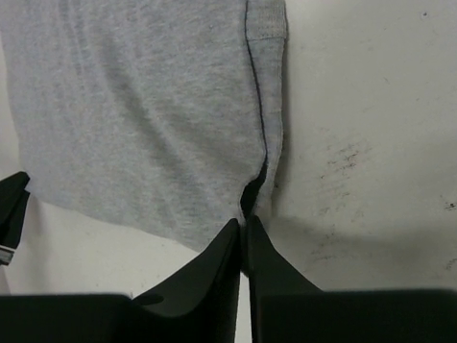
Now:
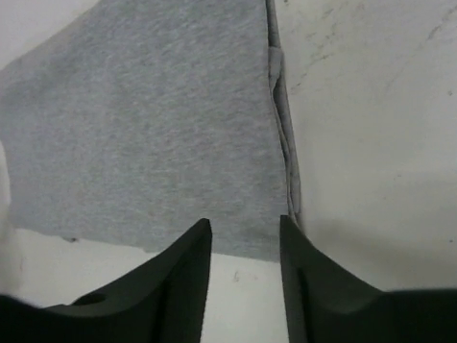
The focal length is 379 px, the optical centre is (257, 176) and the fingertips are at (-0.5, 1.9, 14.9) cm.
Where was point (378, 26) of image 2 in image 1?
[383, 239]
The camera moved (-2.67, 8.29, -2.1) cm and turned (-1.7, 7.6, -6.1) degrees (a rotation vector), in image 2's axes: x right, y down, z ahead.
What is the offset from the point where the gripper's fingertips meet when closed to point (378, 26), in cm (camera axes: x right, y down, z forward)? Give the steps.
In image 1: (383, 239)
Lens distortion: small
Corrected for the turn = (383, 239) rotated by (1.7, -7.6, 6.1) degrees = (322, 236)
Parallax in y = 236 − 26 = 210 px
Pixels from centre = 236 − 176 = 60 px
Depth = (focal length × move down − pixels from centre × move ahead) ÷ parallax = (379 × 8.29 − 60 × (-2.1)) ÷ 210 = (3141.91 − (-126)) ÷ 210 = 3267.91 ÷ 210 = 15.6 cm
Right of the camera = (x − centre x) × depth ÷ focal length = (378 − 257) × 15.6 ÷ 379 = 5.0 cm
Down from the camera = (y − centre y) × depth ÷ focal length = (26 − 176) × 15.6 ÷ 379 = -6.2 cm
From the fingertips = (right, down, depth) − fingertips = (5.0, -6.2, 15.6) − (-0.5, 1.9, 14.9) = (5.5, -8.1, 0.7) cm
Between the fingers? no
